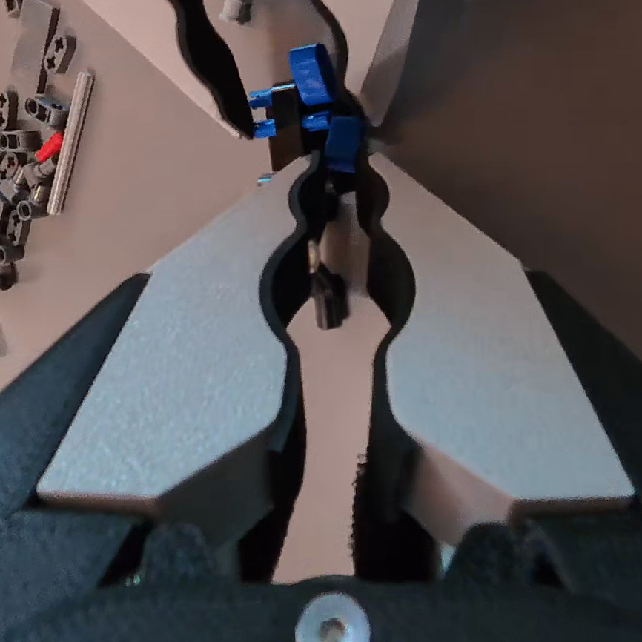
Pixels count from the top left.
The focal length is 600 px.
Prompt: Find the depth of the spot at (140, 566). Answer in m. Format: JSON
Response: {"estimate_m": 0.066}

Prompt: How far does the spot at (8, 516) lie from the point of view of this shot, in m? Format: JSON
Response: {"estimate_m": 0.067}

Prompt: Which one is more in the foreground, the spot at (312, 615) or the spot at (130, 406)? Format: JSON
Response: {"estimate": "spot at (312, 615)"}

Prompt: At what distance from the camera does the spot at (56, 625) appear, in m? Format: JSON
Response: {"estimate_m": 0.056}

